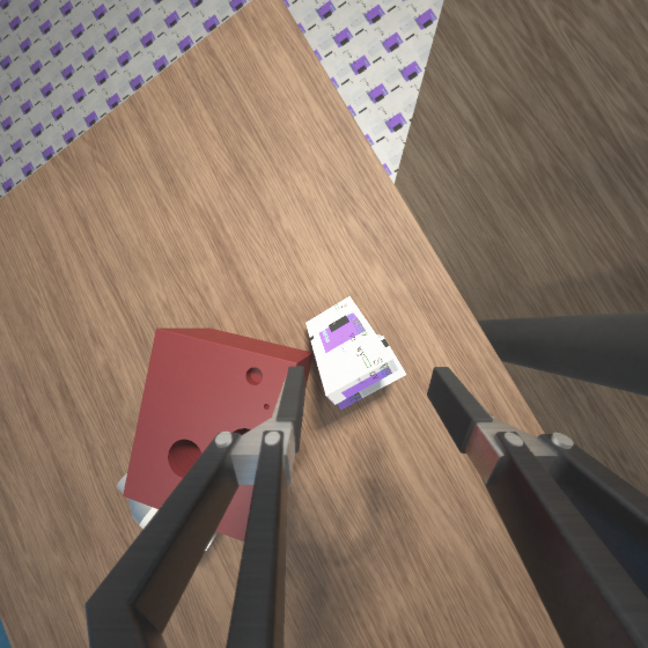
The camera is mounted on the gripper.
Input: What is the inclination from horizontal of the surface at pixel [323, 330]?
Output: 50°.
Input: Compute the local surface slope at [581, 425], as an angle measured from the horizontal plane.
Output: 90°.
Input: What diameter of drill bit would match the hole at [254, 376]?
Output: 1.4 centimetres.
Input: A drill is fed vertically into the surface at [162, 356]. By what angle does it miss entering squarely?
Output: 0°.
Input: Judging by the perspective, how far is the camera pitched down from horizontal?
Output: 82°.
